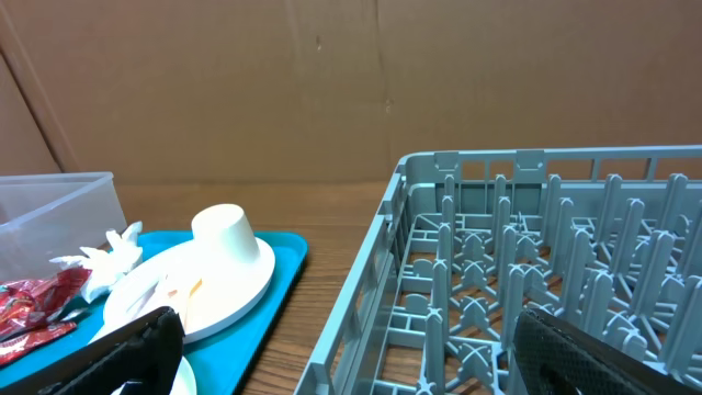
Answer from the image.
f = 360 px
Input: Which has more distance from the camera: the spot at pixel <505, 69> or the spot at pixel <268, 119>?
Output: The spot at pixel <268, 119>, it's more distant.
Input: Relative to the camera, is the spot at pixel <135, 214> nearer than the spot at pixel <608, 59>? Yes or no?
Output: no
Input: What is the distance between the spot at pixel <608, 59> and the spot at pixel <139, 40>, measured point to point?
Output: Just about 76.4 cm.
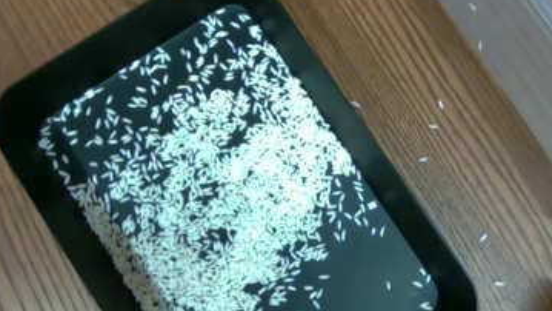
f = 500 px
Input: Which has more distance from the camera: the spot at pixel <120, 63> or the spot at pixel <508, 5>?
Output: The spot at pixel <120, 63>, it's more distant.
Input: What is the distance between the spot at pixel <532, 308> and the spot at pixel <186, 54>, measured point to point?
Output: Just about 28.5 cm.
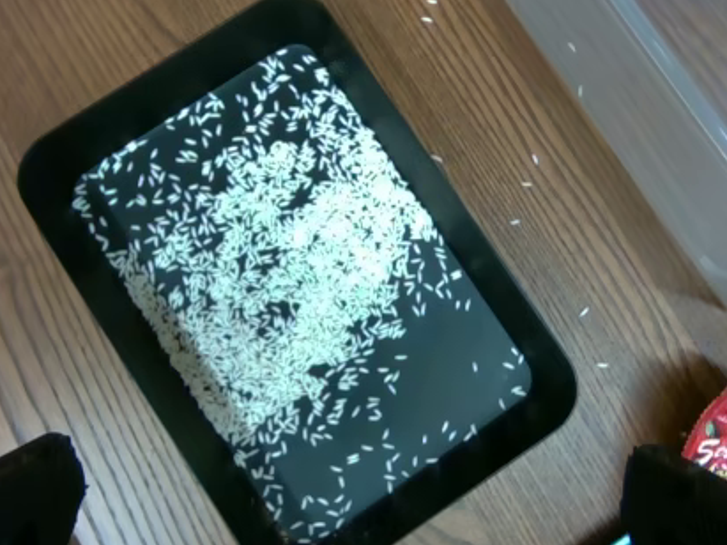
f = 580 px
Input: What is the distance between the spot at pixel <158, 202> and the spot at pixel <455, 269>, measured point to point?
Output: Just about 17.5 cm.
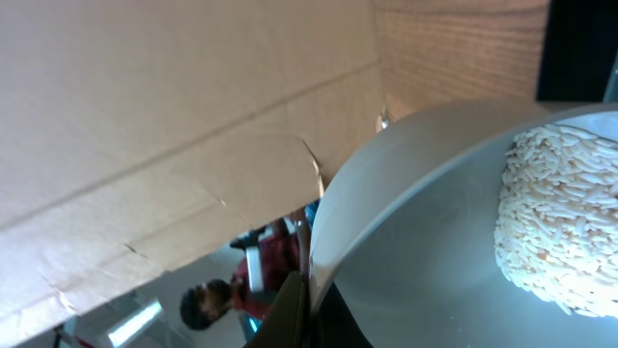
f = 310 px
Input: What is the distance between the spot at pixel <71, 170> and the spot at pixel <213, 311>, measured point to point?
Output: Just about 136.6 cm.
